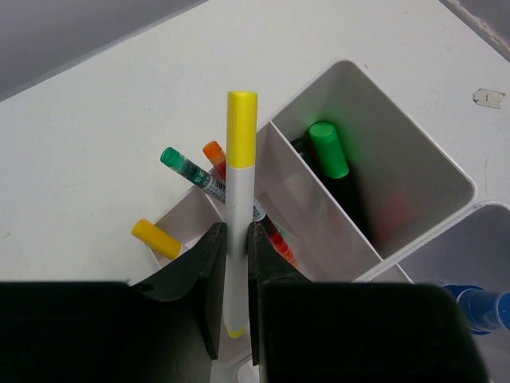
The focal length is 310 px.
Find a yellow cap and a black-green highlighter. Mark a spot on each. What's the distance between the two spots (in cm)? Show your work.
Yellow cap: pixel (240, 159), depth ~ 13.2 cm
Black-green highlighter: pixel (331, 159), depth ~ 20.4 cm
Offset in the image plane ~ 5.8 cm
Depth offset = 20.4 - 13.2 = 7.2 cm
Straight-line distance = sqrt(offset in the image plane**2 + depth offset**2) = sqrt(5.8**2 + 7.2**2) = 9.2 cm
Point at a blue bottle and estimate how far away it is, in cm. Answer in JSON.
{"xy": [478, 306], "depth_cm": 13.6}
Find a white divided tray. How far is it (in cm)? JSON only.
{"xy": [402, 155], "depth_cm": 16.6}
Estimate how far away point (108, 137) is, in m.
0.299
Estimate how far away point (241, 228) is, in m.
0.143
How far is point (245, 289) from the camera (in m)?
0.156
